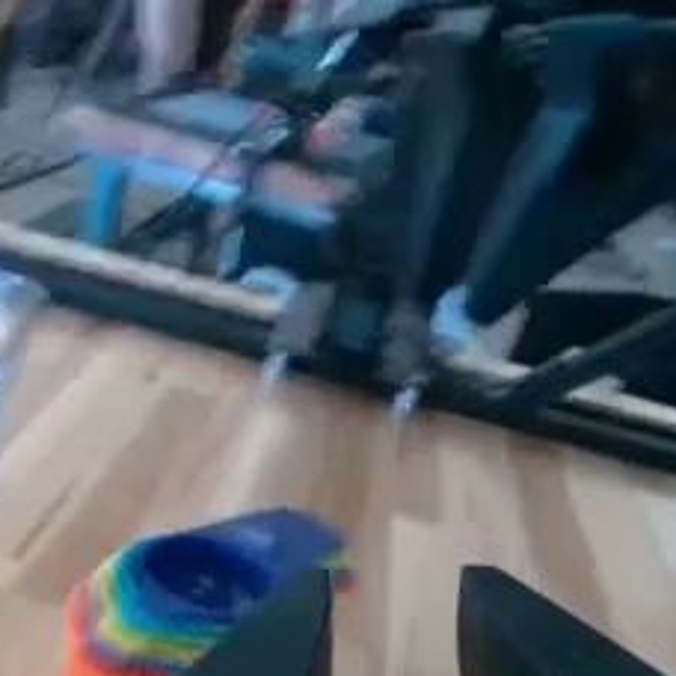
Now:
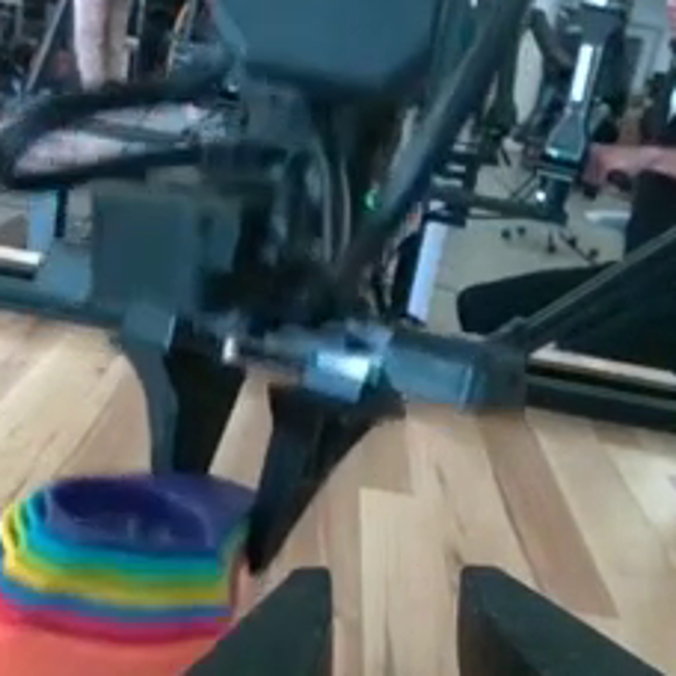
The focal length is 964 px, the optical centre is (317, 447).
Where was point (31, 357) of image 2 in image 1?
[83, 358]
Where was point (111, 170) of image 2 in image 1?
moved
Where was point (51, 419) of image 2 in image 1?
[103, 423]
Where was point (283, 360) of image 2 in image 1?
moved
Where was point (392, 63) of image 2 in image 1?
moved
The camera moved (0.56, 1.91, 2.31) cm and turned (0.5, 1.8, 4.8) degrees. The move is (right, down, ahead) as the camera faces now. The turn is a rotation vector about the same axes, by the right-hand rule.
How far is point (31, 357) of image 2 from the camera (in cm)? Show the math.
In image 1: (83, 358)
Lens distortion: small
With the camera's turn undone = (83, 358) rotated by (-0.5, -1.8, -4.8) degrees = (45, 387)
Parallax in y = 387 - 357 = 30 px
Pixels from centre = 387 - 447 = -60 px
Depth = (focal length * move down - pixels from centre * move ahead) / parallax = (964 * 1.91 - (-60) * 2.31) / 30 = (1841.24 - (-138.6)) / 30 = 1979.84 / 30 = 66.0 cm
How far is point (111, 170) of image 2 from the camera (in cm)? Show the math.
In image 1: it moved, so can't triangulate
Depth: about 29.4 cm
